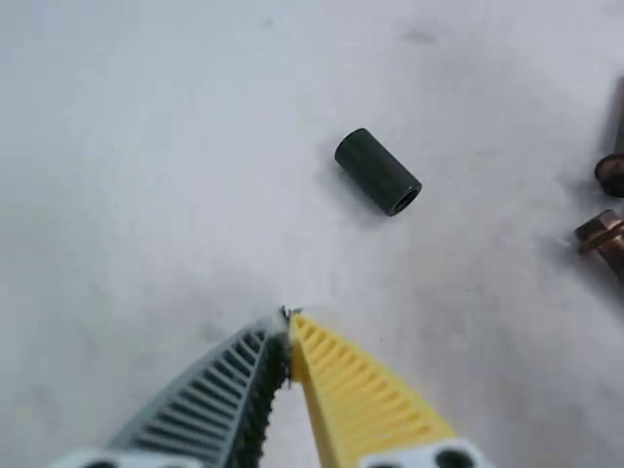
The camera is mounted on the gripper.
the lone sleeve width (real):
0.018 m
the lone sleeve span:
0.039 m
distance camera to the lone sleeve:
0.179 m
